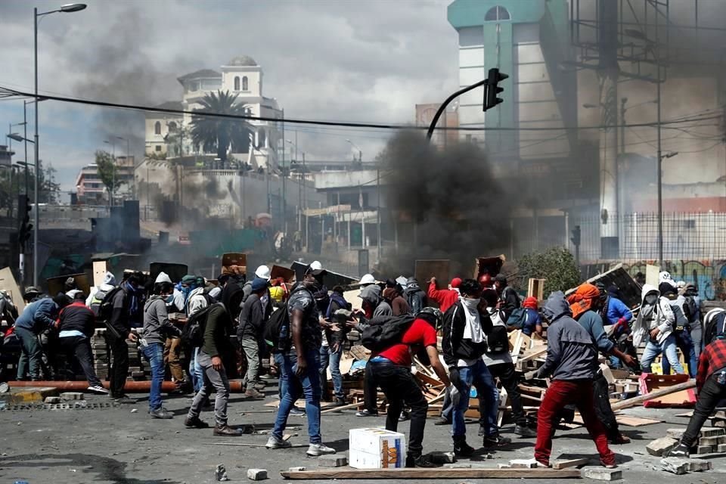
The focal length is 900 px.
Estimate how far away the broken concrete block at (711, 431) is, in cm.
825.8
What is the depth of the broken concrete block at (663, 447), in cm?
814.1
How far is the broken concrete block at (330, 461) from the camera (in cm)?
796.7
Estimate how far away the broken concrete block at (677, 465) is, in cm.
748.8
